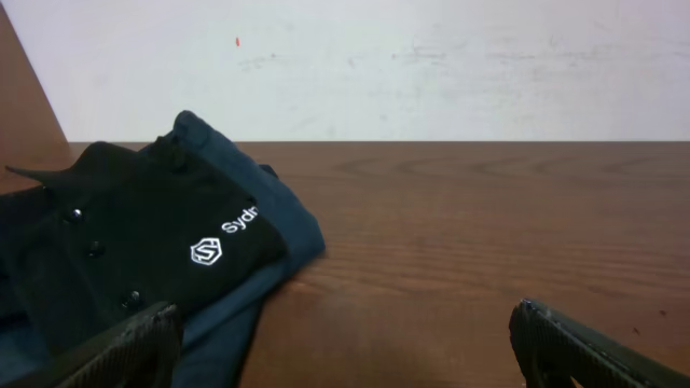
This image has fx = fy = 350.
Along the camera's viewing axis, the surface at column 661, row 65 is 53.5 cm out.
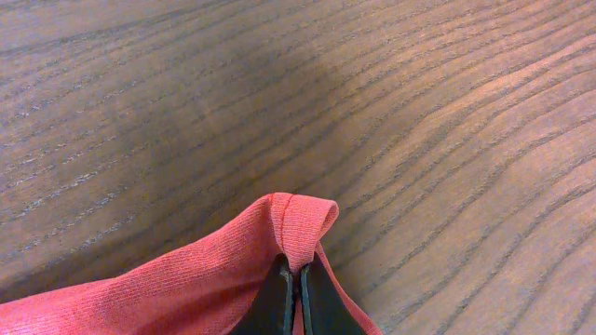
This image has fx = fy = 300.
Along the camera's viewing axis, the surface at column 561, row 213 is 11.6 cm out.
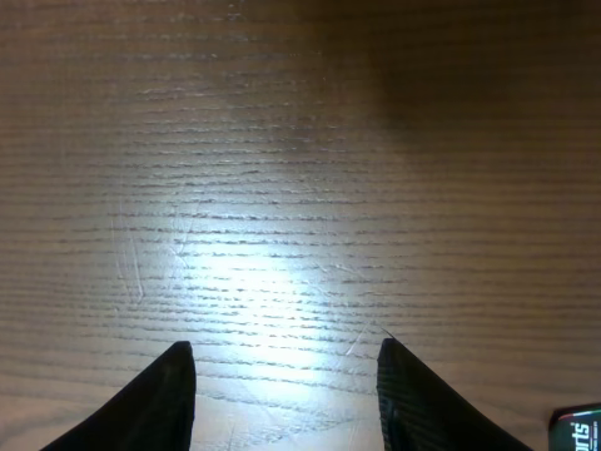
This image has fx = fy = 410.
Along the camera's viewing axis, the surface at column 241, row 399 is 18.5 cm out.
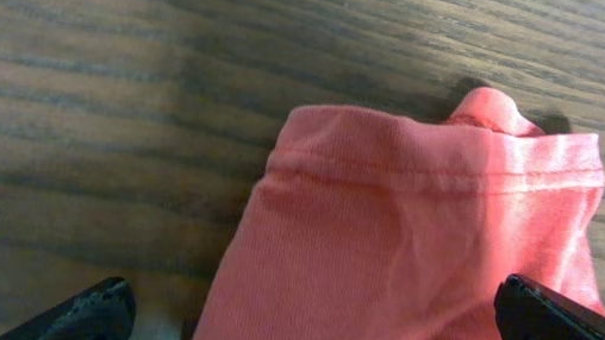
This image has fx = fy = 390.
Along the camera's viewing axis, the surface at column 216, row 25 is 11.1 cm out.
